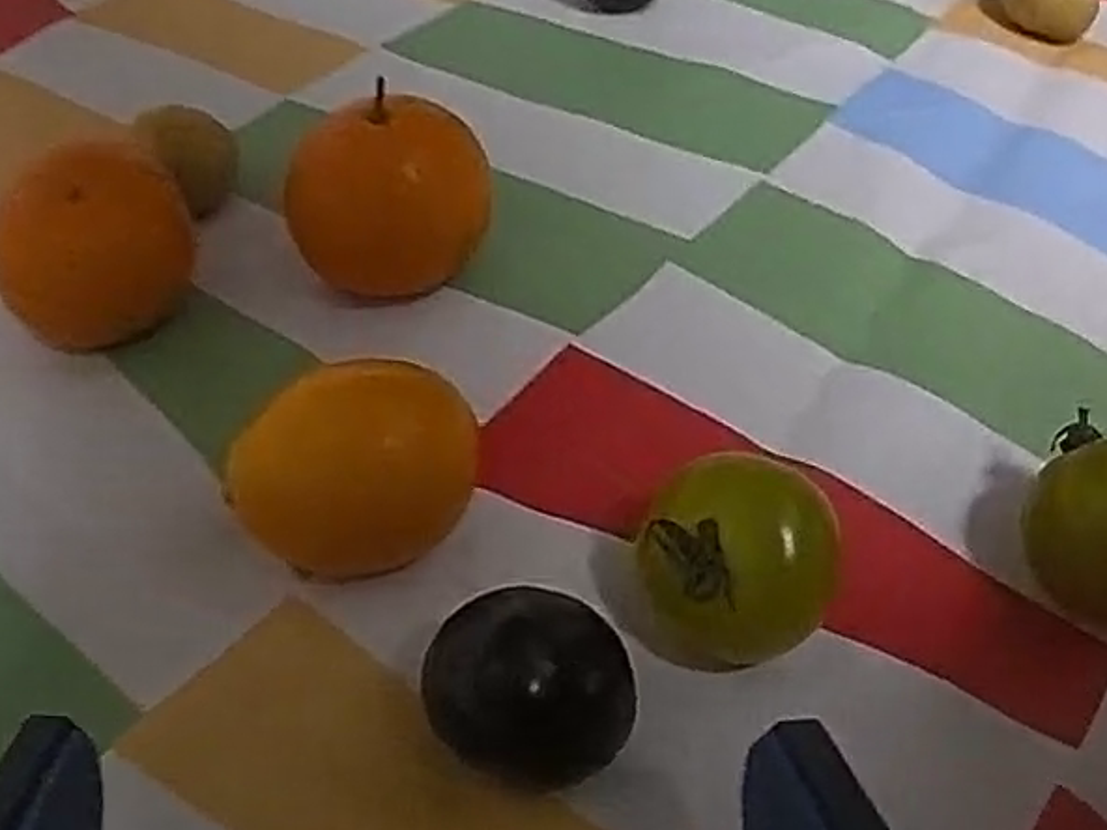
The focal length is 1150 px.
- If the robot clears objects from right to left in the image, which does it pick first, the green tomato at (737, 559) or the dark plum?
- the green tomato
- Supposing the image were spun a quarter turn twice, would the dark plum lie to the right or left of the orange at (352, 468)?
- left
- A tool is carried from the orange at (352, 468) straight over to the green tomato at (737, 559). Does it head right or left in the picture?
- right
